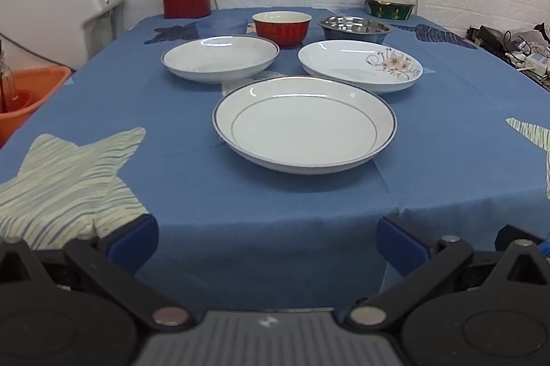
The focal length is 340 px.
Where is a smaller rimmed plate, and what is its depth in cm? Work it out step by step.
Position in the image: (221, 59)
Edge pixels: (164, 65), (278, 53)
Size in the image = √((278 − 164)² + (65 − 53)²) = 115 px
Actual size ≈ 17.0 cm
Depth = focal length × actual size / size in the image = 340 × 17.0 / 115 = 50.3 cm
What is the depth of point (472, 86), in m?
0.470
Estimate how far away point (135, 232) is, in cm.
11.8
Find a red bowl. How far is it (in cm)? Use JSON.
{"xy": [282, 27], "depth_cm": 55.1}
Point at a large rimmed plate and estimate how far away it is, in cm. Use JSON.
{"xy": [304, 125], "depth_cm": 34.7}
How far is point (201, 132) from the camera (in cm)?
34.8
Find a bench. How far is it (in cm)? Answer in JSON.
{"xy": [306, 224], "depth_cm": 24.4}
